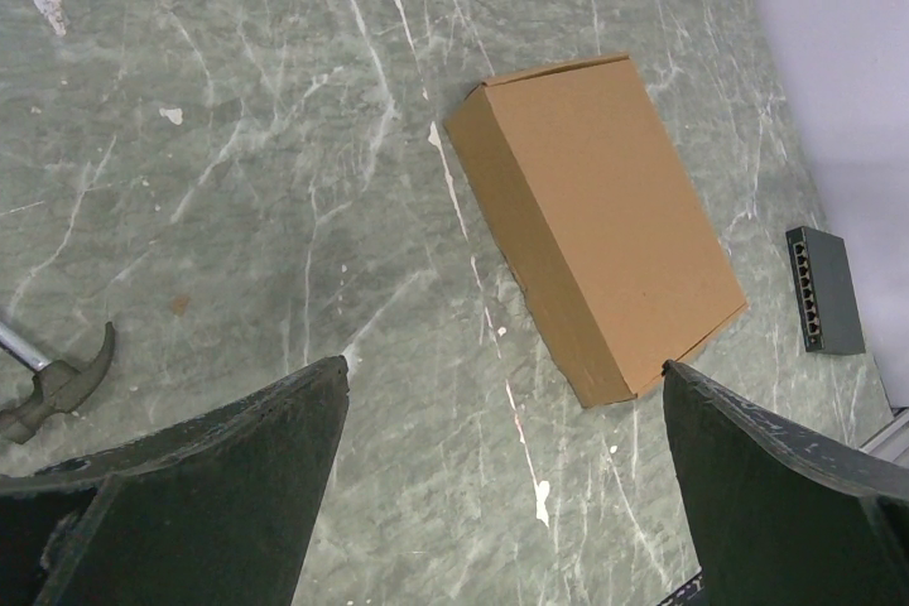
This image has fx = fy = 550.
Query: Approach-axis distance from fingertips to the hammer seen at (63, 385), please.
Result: Close to 5cm.
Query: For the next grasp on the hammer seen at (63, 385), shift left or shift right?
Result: Confirmed: left.
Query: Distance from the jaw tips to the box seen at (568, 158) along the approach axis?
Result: 28cm or so.
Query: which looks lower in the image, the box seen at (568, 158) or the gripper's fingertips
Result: In the image, the gripper's fingertips appear lower than the box seen at (568, 158).
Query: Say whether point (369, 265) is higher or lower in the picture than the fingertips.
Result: In the picture, point (369, 265) appears higher than the fingertips.
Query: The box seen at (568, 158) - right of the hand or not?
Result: Yes.
